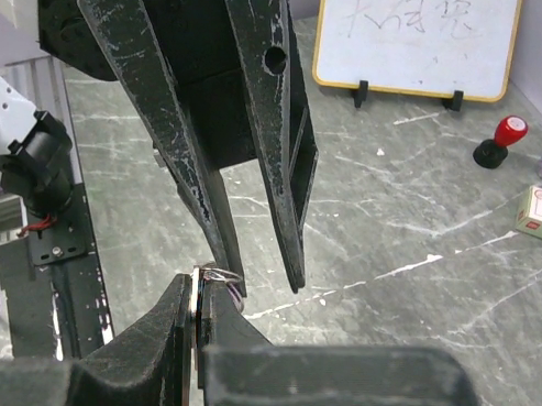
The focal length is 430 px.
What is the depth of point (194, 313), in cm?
12.2
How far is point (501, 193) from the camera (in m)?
0.612
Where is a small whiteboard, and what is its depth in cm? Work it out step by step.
Pixel: (432, 33)
Edge pixels: (319, 17), (515, 37)
Apparent size = √((515 - 319)² + (37 - 17)²) = 197 px
Real size ≈ 30.0 cm
Depth = focal length · real size / apparent size = 430 · 30.0 / 197 = 65.5 cm
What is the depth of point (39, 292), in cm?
53.7
